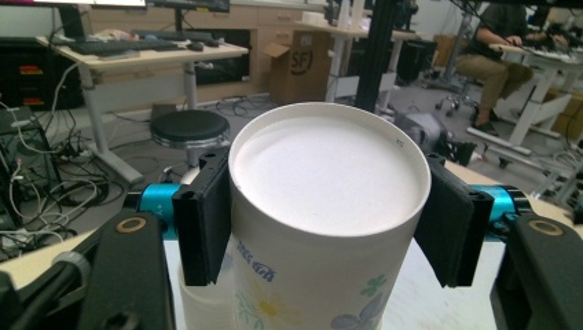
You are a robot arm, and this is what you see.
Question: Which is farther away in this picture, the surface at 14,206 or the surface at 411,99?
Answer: The surface at 411,99

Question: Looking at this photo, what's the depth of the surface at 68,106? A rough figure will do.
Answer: 2.2m

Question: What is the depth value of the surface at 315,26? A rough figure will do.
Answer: 2.1m

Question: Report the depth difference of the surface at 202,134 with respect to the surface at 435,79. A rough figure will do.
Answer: -2.7m

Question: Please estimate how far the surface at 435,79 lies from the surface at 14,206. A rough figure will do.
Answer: 4.2m

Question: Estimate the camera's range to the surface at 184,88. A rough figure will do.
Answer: 1.9m

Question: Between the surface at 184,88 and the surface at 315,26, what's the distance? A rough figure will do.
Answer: 1.0m

